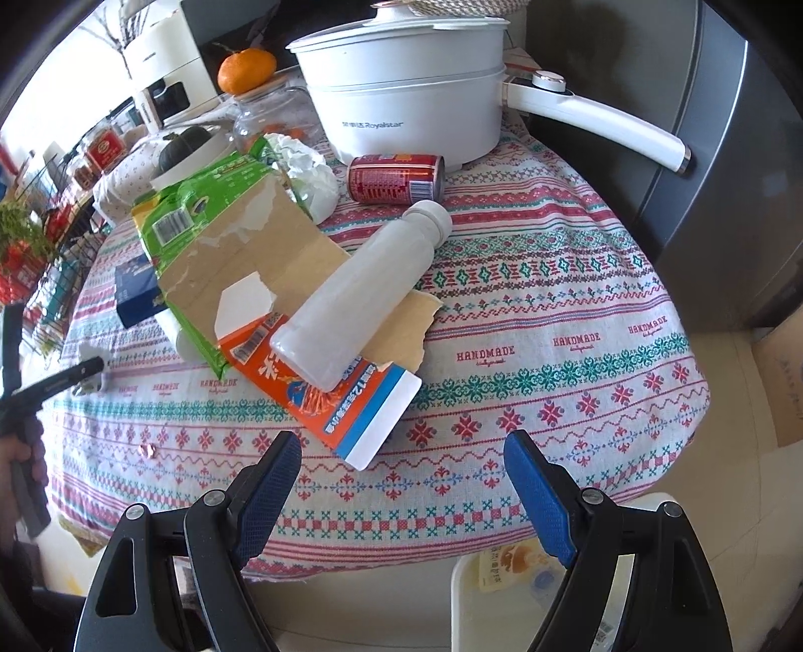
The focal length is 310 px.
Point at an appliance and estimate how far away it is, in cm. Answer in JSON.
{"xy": [441, 109], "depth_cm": 21.3}
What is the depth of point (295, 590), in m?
0.195
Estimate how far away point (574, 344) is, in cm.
19.5
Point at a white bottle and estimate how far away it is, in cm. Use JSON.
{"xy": [339, 320], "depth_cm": 17.8}
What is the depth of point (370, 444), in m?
0.168
